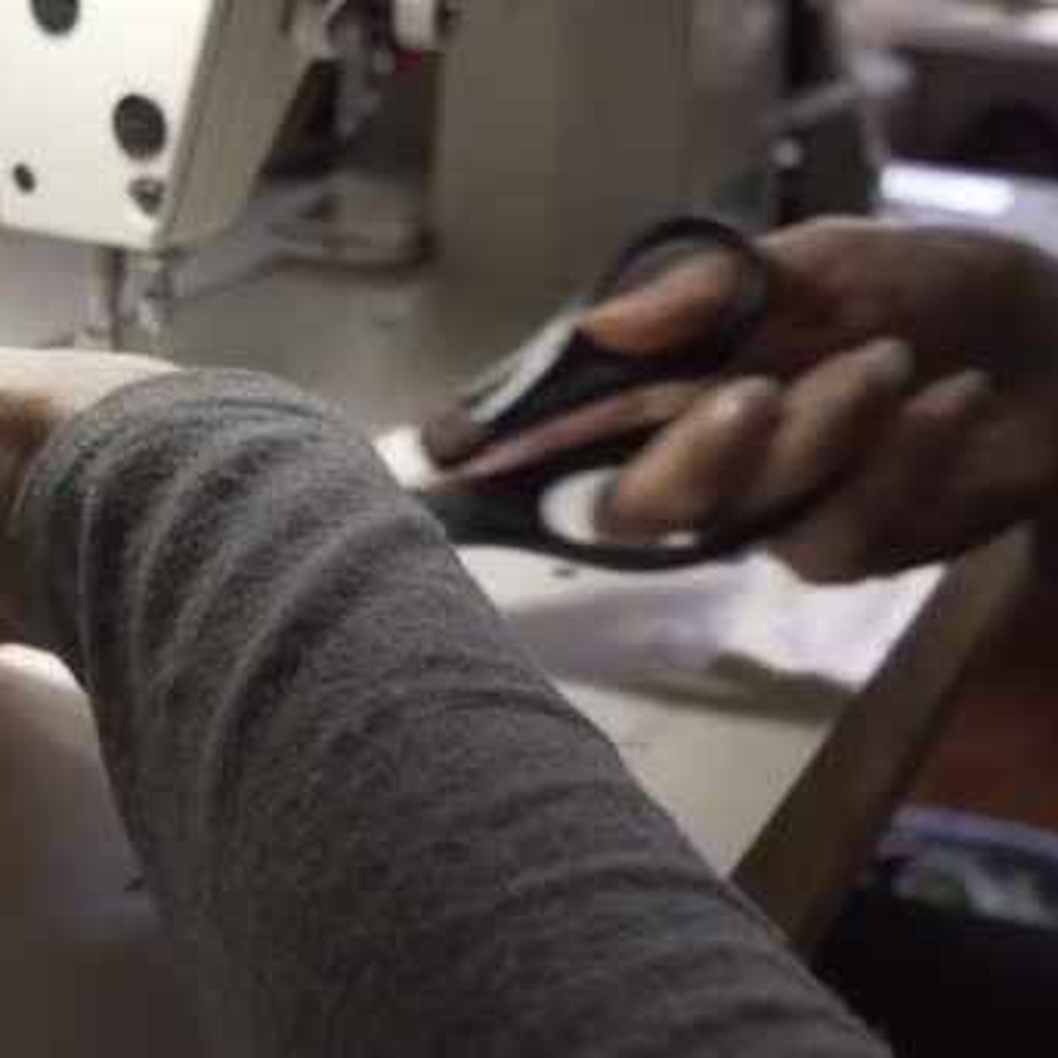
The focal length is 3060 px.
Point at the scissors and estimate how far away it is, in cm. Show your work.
Pixel: (592, 382)
Edges: (471, 542), (753, 245)
Apparent size = sqrt((753 - 471)^2 + (542 - 245)^2) = 410 px
Actual size ≈ 10.5 cm
Distance from the camera = focal length * actual size / apparent size = 3060 * 10.5 / 410 = 78.4 cm
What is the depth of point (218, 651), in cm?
58.5
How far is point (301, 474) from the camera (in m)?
0.602
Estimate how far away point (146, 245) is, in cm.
81.2
